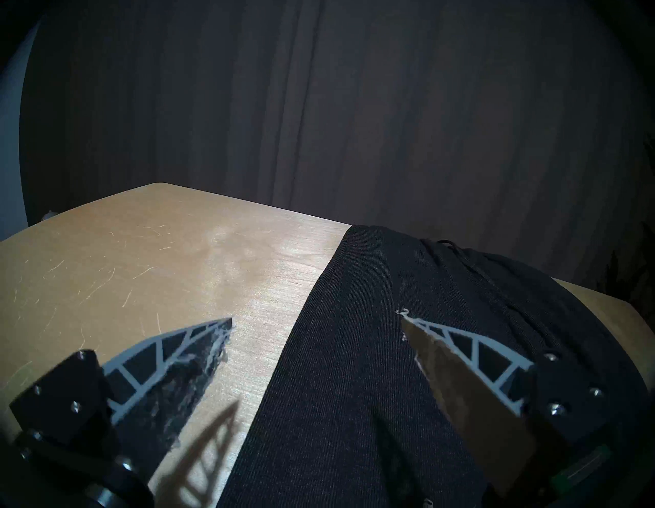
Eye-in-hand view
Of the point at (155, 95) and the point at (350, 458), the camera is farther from the point at (155, 95).
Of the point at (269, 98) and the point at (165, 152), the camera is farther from the point at (165, 152).
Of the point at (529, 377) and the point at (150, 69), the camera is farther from the point at (150, 69).
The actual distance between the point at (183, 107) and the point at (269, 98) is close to 444mm.
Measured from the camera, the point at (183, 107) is 1050mm away.
